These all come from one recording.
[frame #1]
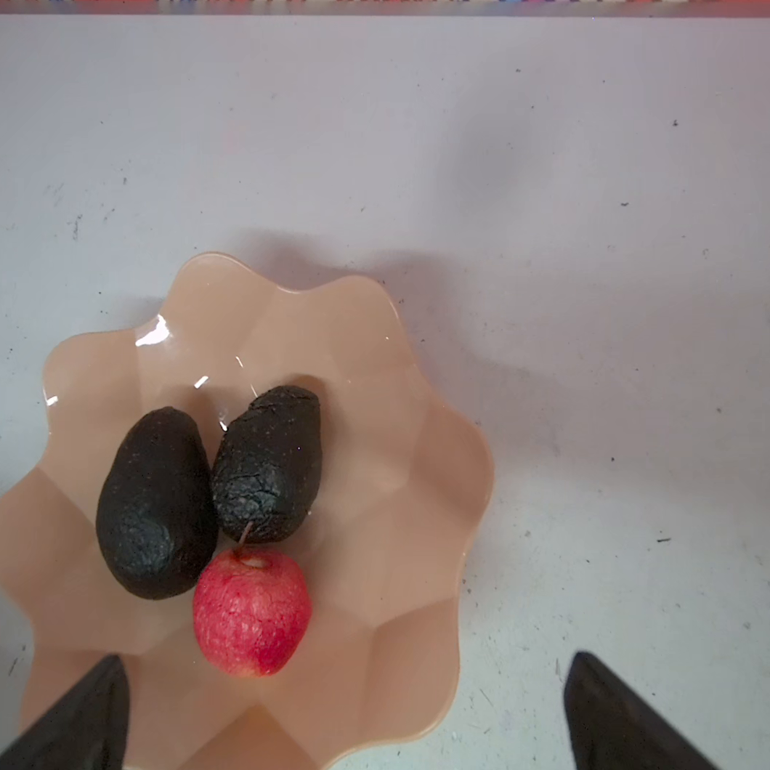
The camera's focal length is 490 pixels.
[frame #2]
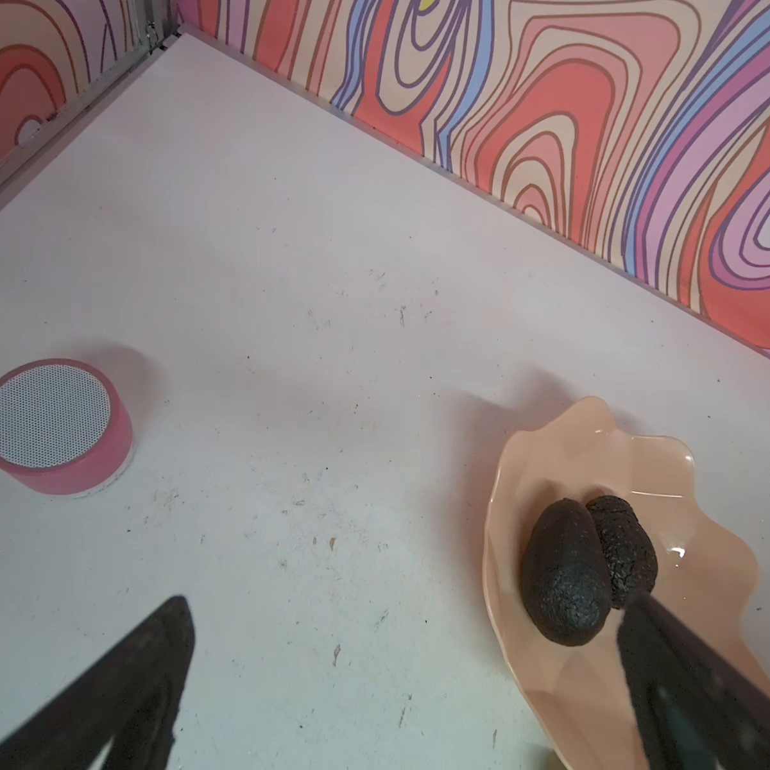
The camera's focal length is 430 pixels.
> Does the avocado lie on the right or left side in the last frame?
right
